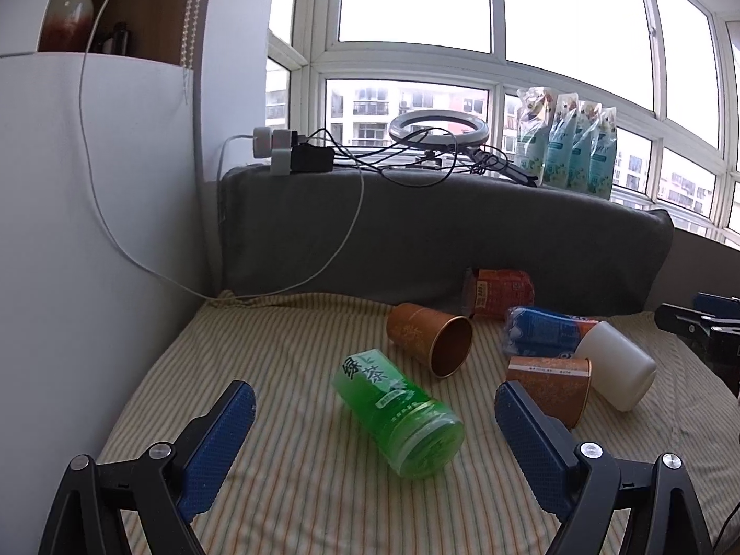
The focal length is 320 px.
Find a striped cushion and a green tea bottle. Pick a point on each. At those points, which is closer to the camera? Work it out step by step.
Striped cushion: at (303, 512), depth ≈ 19.4 cm
Green tea bottle: at (400, 413), depth ≈ 22.4 cm
Compare the depths: 19.4 < 22.4
Closer to the camera: striped cushion
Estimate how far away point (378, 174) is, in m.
0.438
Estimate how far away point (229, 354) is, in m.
0.358
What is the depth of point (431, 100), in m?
1.056
